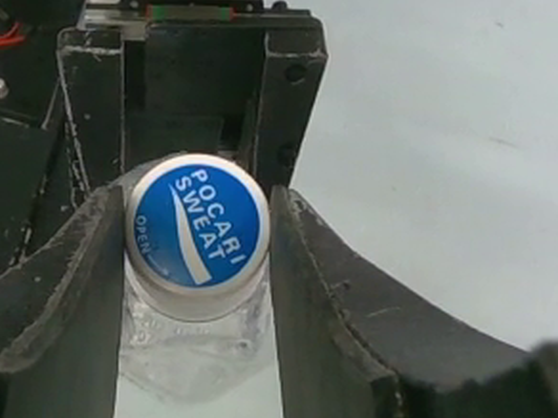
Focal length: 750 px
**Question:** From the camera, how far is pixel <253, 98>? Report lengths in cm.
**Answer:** Depth: 26.7 cm.

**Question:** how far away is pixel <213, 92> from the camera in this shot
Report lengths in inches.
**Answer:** Estimated at 10.8 in.

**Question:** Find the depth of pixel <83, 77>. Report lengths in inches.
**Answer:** Somewhere near 9.5 in.

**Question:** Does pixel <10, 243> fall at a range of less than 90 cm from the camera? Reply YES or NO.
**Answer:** YES

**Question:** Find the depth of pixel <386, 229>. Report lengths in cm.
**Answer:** It's about 55.5 cm away.

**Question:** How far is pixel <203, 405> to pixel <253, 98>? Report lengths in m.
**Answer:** Somewhere around 0.240 m.

